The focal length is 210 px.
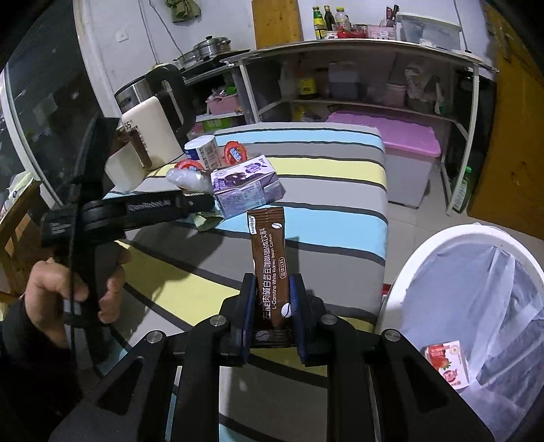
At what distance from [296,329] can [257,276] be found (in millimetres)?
43

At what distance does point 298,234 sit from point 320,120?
1.16 meters

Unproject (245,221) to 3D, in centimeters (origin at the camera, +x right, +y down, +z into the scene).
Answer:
(-2.7, -0.8, 22.1)

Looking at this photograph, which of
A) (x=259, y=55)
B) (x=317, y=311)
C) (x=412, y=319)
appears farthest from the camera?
(x=259, y=55)

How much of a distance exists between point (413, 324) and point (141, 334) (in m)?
0.28

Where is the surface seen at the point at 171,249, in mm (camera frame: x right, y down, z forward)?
(-112, 24, 217)

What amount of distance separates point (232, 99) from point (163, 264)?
97.9 centimetres

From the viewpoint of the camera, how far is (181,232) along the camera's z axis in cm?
23.3

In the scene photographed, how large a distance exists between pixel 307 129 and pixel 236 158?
157mm

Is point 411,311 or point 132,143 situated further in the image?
point 132,143

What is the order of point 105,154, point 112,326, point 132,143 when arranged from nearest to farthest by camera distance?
point 105,154 < point 112,326 < point 132,143

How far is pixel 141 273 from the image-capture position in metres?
0.20

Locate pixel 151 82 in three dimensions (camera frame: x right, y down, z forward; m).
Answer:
(-0.255, -0.314, 0.313)

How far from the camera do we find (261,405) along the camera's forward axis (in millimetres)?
98

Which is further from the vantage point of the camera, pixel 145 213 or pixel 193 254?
pixel 193 254

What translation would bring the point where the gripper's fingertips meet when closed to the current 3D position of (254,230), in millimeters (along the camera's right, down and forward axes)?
(-12, -35, 9)

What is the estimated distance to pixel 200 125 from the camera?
120.9 cm

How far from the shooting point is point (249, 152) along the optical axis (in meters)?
0.34

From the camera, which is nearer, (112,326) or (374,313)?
(374,313)

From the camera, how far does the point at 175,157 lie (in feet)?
1.38

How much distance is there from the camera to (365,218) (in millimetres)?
185

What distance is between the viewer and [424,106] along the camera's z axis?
66.1cm

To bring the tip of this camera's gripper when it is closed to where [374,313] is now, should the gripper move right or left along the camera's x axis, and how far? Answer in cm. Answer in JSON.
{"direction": "right", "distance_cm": 7.3}

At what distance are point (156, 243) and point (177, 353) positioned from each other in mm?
197

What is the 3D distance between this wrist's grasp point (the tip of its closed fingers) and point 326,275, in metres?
0.05

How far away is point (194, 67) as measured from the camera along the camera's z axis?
837 mm

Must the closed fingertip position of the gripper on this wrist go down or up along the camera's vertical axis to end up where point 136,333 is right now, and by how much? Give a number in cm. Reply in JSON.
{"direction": "down", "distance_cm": 6.1}
